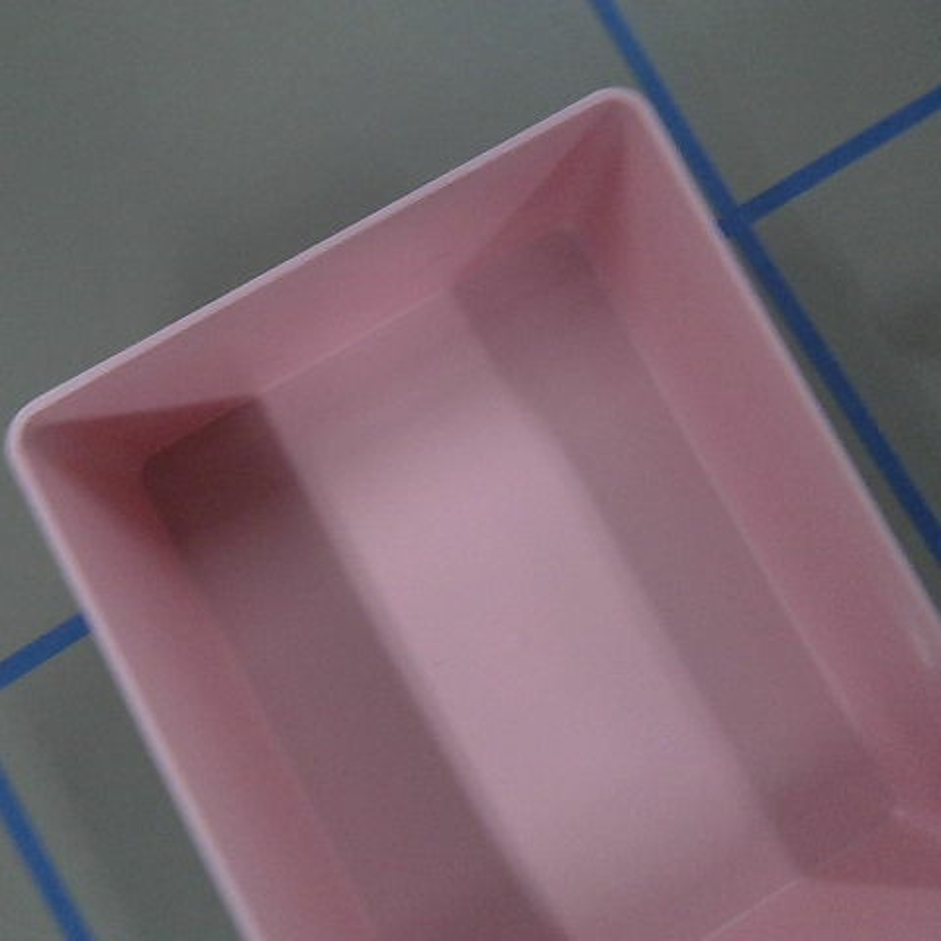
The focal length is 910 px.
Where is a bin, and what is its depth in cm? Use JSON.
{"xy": [500, 630], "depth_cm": 40.4}
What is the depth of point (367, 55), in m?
0.427
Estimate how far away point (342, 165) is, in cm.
42.3
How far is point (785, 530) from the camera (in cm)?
38.2
